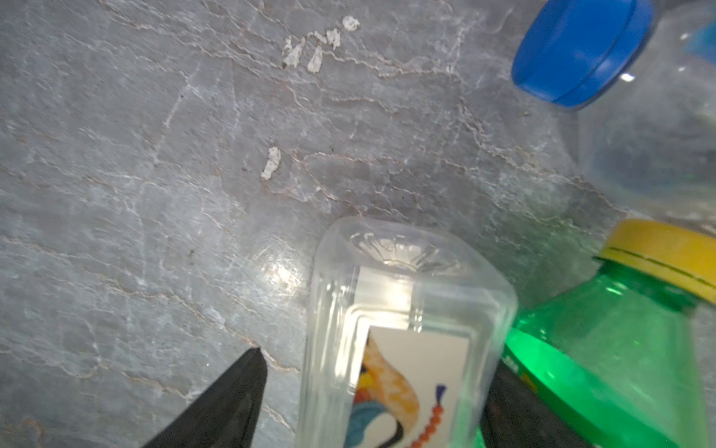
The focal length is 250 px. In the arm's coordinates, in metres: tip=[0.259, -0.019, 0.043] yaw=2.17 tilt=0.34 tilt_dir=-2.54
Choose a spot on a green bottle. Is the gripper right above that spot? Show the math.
Green bottle: at (600, 349)
Going straight down, the gripper lands at: (360, 366)
Gap right in the picture ≈ 0.081 m
Gap up in the picture ≈ 0.011 m
Picture right, in the arm's axes = (cos(yaw), sin(yaw)) = (cos(2.17), sin(2.17)) = (-0.564, 0.826)
Picture up, in the arm's axes = (-sin(yaw), cos(yaw)) = (-0.826, -0.564)
Move = gap right · picture right + gap up · picture up = 0.081 · (-0.564, 0.826) + 0.011 · (-0.826, -0.564) = (-0.055, 0.061) m
Target = tip + move = (0.259, -0.019) + (-0.055, 0.061) = (0.204, 0.042) m
Distance to move = √((-0.055)² + 0.061²) = 0.082 m
Lined up (within 0.02 m)? 0.082 ≥ 0.02, so no
